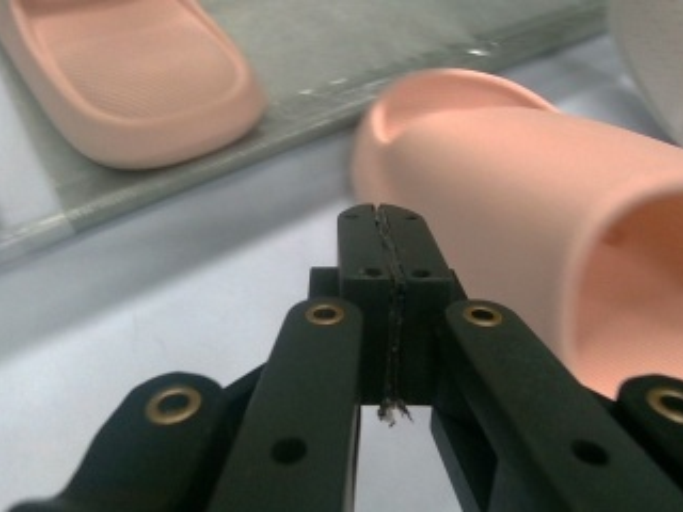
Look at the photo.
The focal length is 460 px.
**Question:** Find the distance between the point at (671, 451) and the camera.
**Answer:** 52 mm

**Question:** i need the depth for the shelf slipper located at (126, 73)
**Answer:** 193 mm

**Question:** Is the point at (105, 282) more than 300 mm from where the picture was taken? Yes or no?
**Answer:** No

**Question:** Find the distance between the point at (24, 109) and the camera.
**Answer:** 227 mm

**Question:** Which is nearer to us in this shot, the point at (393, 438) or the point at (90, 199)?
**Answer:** The point at (393, 438)

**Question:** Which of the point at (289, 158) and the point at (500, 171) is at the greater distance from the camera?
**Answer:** The point at (289, 158)

